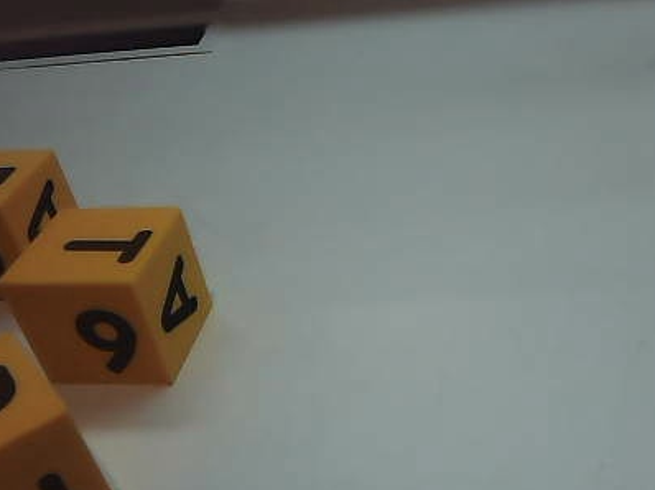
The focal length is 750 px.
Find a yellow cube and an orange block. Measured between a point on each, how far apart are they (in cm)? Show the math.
Yellow cube: at (107, 296), depth ≈ 26.5 cm
Orange block: at (0, 487), depth ≈ 21.0 cm
Offset across the image ≈ 5.5 cm
Depth offset = 26.5 - 21.0 = 5.5 cm
Straight-line distance = √(offset across the image² + depth offset²) = √(5.5² + 5.5²) = 7.8 cm
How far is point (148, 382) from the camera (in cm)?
29.2
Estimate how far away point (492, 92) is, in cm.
48.0
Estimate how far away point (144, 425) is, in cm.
27.6
